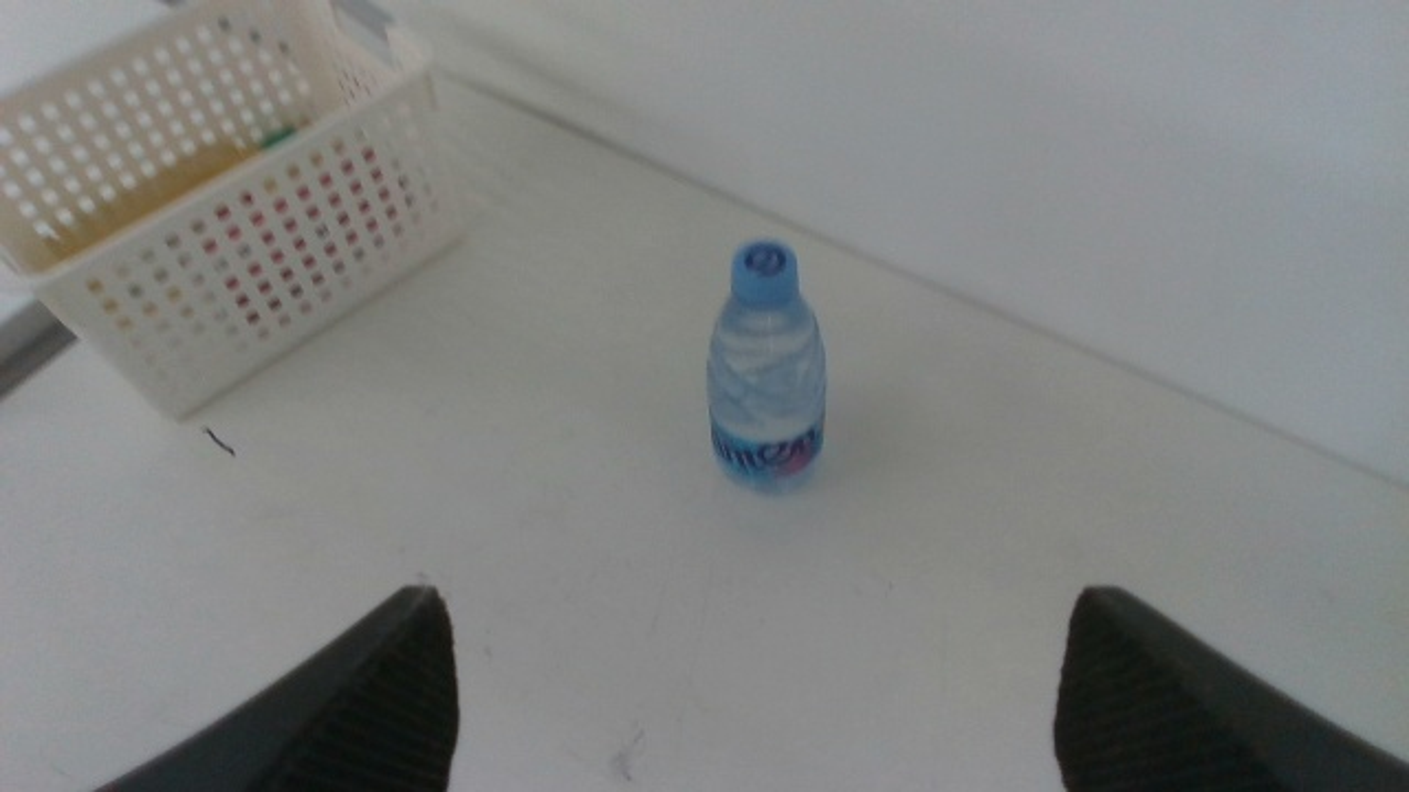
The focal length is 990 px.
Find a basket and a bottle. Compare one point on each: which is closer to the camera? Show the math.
Basket: at (247, 119), depth ~ 72.8 cm
Bottle: at (765, 372), depth ~ 49.6 cm
Compare the depths: 49.6 < 72.8
Closer to the camera: bottle
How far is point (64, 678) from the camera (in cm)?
53.2
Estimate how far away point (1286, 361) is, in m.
0.56
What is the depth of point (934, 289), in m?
0.69
